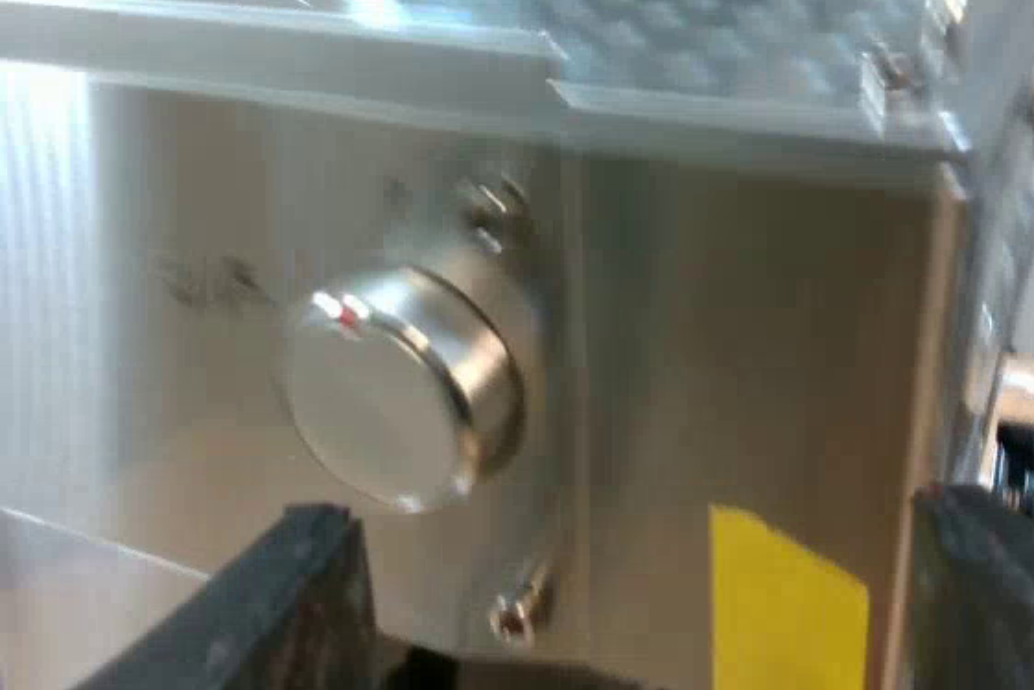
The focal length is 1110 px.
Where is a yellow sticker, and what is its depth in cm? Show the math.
Position in the image: (789, 618)
Edges: (712, 629), (869, 629)
Apparent size = 869 - 712 = 157 px
Physical size: about 2.6 cm
Distance = focal length * physical size / apparent size = 1110 * 2.6 / 157 = 18.4 cm
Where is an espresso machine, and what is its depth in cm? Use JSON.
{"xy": [775, 345], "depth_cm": 16.0}
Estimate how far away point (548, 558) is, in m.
0.20
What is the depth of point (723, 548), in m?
0.18
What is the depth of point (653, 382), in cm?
17.1
